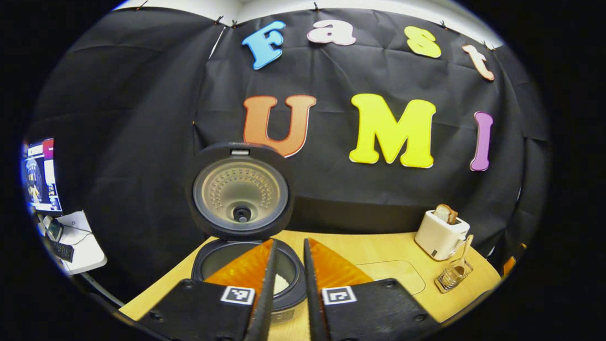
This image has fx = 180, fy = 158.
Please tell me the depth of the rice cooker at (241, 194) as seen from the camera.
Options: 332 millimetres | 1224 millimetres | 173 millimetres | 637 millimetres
332 millimetres
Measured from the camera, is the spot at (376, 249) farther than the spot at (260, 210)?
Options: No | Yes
Yes
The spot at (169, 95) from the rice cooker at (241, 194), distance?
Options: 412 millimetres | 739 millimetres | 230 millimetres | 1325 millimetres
739 millimetres
